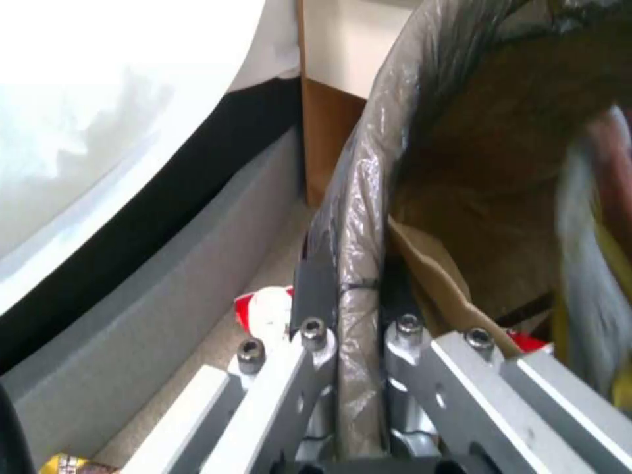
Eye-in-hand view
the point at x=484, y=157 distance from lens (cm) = 21.0
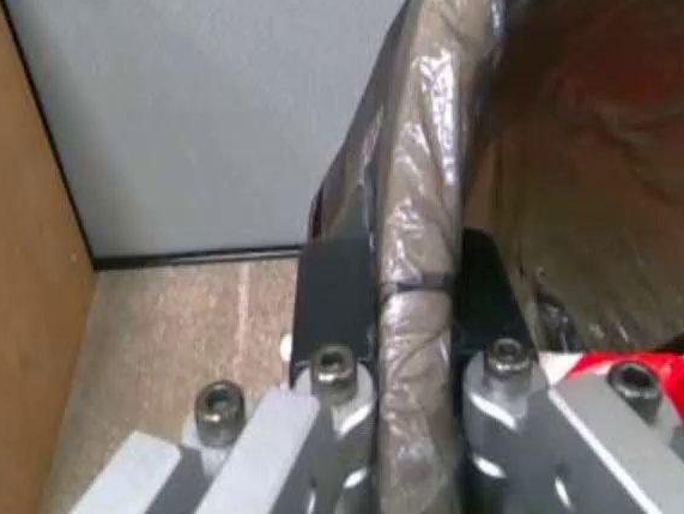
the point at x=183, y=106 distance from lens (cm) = 64.8
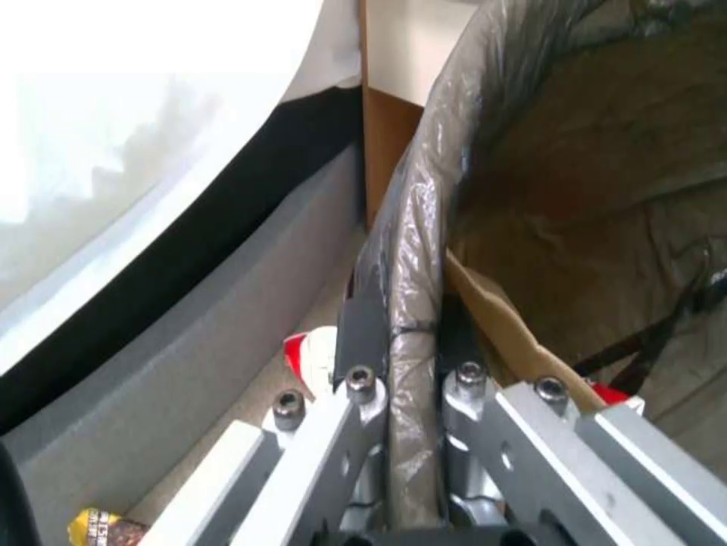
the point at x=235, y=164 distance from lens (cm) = 55.8
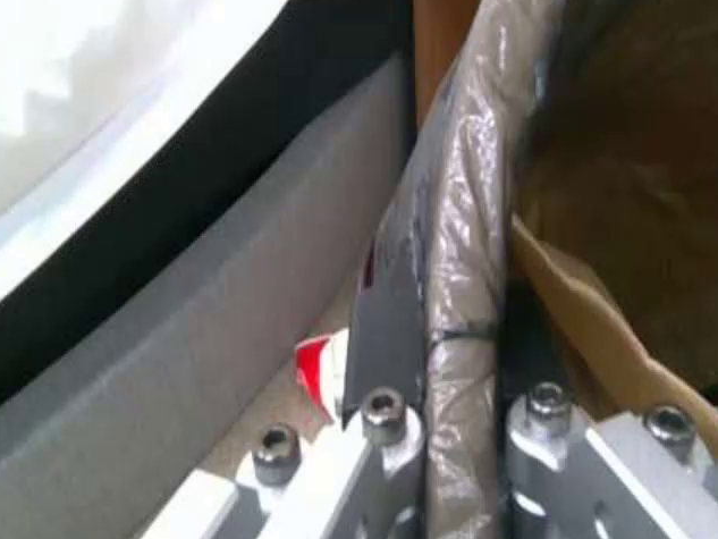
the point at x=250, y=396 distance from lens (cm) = 72.0
